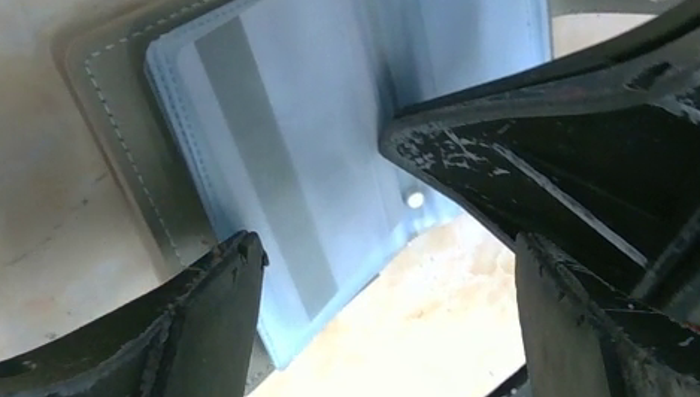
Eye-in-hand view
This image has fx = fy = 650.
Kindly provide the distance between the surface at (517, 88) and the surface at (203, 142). Approximately 0.077m
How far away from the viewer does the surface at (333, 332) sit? Approximately 0.205m
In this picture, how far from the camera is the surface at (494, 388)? Approximately 0.288m
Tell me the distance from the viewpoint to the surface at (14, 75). Approximately 0.123m
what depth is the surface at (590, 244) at Approximately 0.158m
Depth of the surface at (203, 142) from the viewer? Approximately 0.150m
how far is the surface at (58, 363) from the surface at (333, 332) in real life Approximately 0.131m
